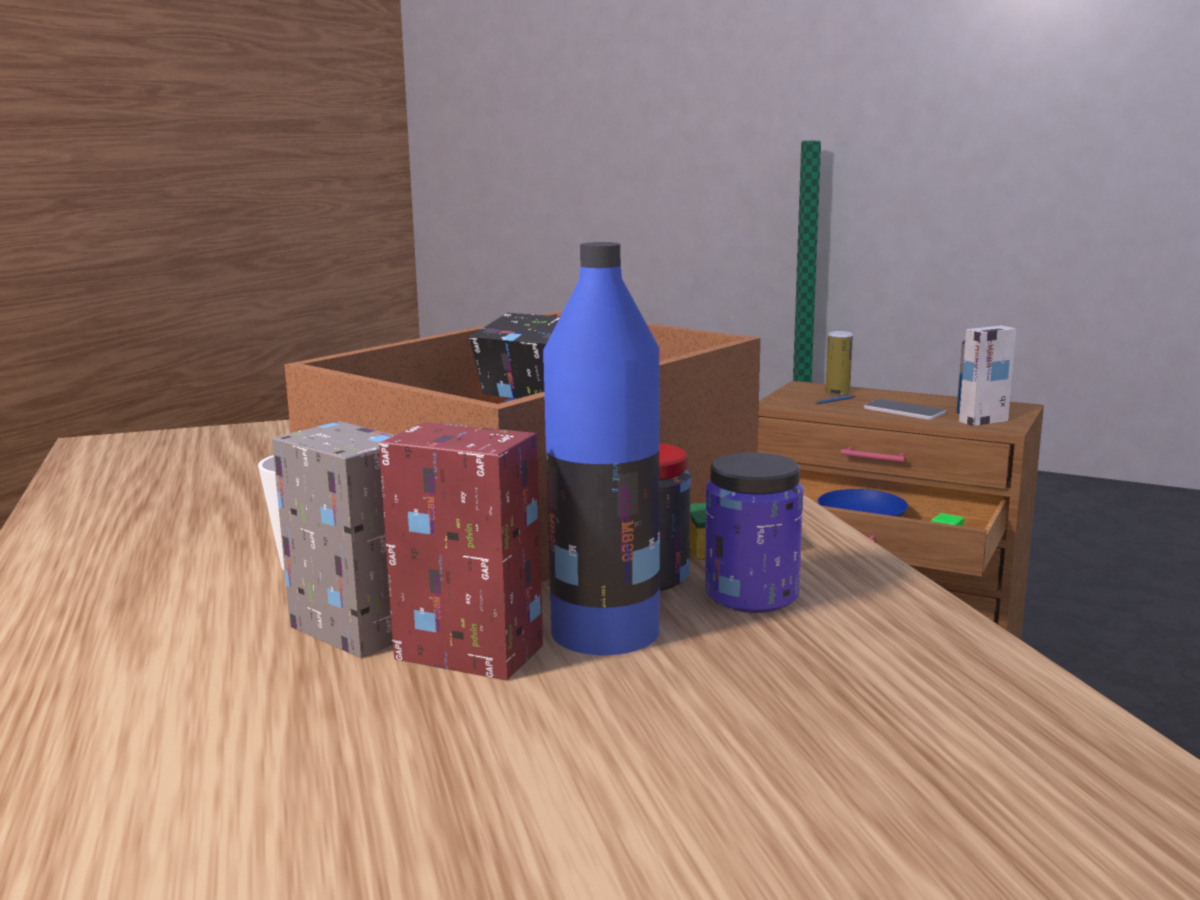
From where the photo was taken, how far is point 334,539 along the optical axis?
0.870 m

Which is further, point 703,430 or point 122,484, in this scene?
point 122,484

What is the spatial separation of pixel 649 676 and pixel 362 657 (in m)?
0.224

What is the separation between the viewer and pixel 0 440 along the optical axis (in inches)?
123.97

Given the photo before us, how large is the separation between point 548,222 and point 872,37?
1.366 m

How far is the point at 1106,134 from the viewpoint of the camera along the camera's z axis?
3.410 meters

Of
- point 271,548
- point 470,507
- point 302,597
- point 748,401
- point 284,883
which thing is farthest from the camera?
point 748,401

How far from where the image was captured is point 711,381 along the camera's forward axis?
1.178 meters

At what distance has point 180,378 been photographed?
3685mm

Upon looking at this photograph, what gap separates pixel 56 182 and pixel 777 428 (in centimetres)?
219.6

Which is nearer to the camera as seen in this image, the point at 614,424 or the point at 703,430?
the point at 614,424

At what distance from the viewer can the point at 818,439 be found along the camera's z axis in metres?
2.323

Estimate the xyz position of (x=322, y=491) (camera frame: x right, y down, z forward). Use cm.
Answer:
(-21.1, 3.2, 86.6)

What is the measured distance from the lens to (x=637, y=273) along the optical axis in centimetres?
424.9

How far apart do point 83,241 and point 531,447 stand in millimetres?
2919

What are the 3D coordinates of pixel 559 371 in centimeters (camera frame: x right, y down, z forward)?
(-3.0, -5.7, 83.5)

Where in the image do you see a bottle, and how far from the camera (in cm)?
(603, 464), 84.1 cm

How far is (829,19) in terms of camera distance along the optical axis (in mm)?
3698
